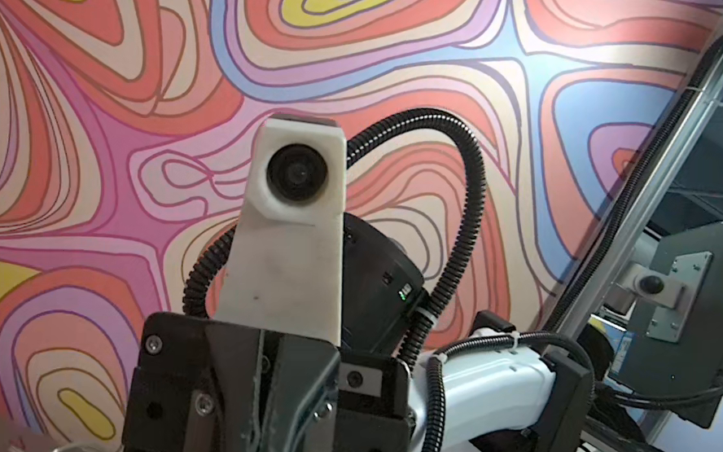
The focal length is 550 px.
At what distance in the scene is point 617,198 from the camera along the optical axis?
2.822 feet

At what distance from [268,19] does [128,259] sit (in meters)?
0.35

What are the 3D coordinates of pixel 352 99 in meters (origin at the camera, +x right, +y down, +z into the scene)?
(-0.018, -0.156, 0.734)

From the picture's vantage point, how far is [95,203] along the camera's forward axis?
2.155ft

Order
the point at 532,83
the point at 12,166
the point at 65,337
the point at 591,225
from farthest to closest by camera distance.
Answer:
1. the point at 591,225
2. the point at 532,83
3. the point at 65,337
4. the point at 12,166

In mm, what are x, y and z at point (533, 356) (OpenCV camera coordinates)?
(133, 99, 513)

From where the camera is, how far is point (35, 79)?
0.62 metres

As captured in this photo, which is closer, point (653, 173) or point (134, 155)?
point (134, 155)

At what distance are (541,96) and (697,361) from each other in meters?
0.34

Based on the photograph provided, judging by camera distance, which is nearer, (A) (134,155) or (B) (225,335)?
(B) (225,335)

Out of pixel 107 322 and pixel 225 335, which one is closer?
pixel 225 335

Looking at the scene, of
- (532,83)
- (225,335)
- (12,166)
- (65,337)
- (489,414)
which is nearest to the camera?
(225,335)

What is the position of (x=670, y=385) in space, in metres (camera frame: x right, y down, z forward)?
(0.343, 0.172, 0.769)

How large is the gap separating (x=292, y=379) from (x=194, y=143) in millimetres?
571

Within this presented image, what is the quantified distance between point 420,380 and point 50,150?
1.727ft

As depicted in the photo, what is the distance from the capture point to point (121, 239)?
672 millimetres

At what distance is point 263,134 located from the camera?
0.620 ft

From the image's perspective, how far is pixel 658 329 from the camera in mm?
868

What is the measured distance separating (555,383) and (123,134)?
0.53 metres

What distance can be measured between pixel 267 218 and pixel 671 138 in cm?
77.6

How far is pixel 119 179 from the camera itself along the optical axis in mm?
662

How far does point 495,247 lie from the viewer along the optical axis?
0.82 meters

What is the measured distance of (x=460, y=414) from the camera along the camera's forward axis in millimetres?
427
